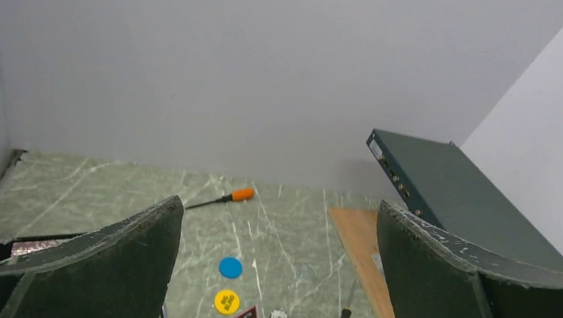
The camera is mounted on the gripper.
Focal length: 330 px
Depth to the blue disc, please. Approximately 701 millimetres.
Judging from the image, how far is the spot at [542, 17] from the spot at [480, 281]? Approximately 1031 millimetres.
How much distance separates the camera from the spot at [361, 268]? Approximately 828 millimetres.
